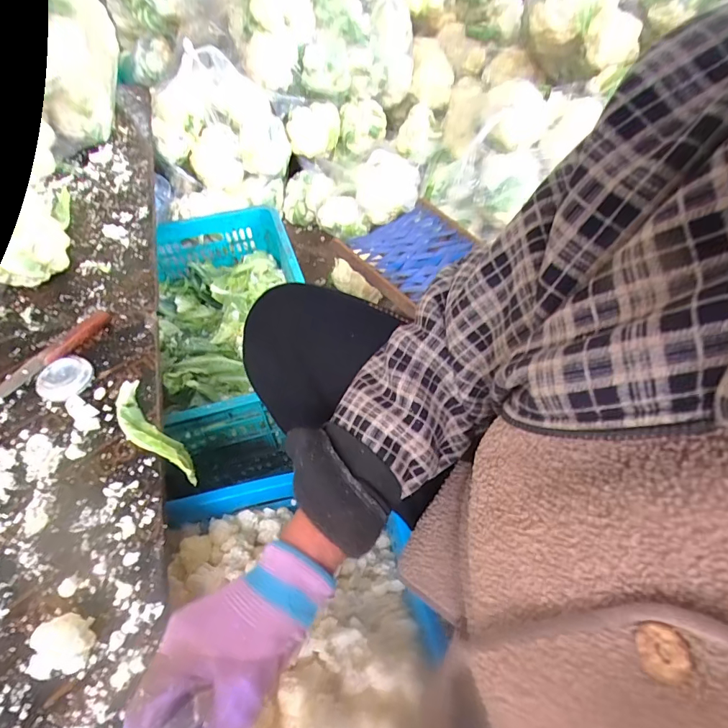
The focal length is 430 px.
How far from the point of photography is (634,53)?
112.4 centimetres

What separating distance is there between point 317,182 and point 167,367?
0.873m

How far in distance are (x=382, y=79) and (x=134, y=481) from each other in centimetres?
189.7

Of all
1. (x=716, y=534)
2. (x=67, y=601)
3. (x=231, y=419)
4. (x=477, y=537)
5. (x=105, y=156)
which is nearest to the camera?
(x=716, y=534)

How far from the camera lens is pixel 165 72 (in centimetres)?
214.3

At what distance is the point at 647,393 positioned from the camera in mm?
159

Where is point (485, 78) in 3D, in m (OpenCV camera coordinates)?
(0.490, -1.156, 1.747)

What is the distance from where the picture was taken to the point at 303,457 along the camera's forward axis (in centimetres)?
32.2

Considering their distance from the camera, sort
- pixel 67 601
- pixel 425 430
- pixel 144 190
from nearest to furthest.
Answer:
pixel 425 430 < pixel 67 601 < pixel 144 190

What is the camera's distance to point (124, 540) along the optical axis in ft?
1.446

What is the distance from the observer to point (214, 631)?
25.8 cm

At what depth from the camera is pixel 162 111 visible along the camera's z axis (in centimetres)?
132.4

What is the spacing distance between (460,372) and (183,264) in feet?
3.162

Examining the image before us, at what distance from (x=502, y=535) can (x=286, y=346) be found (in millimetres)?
282

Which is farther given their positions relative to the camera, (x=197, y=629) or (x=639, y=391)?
(x=197, y=629)

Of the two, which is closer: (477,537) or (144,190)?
(477,537)

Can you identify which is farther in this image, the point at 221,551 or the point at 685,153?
the point at 221,551

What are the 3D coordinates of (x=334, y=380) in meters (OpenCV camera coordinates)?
(-0.029, 0.017, 0.425)

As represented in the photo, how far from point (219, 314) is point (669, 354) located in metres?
0.968

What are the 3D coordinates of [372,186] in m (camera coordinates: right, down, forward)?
(0.026, -0.522, 1.273)

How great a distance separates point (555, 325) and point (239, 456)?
2.328ft

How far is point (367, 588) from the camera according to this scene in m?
0.534

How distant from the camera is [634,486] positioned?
0.177 m
